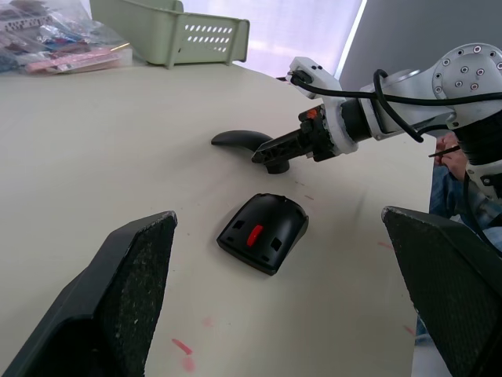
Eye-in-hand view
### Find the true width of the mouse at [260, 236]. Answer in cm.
5.6 cm

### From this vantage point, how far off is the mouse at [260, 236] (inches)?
9.9 in

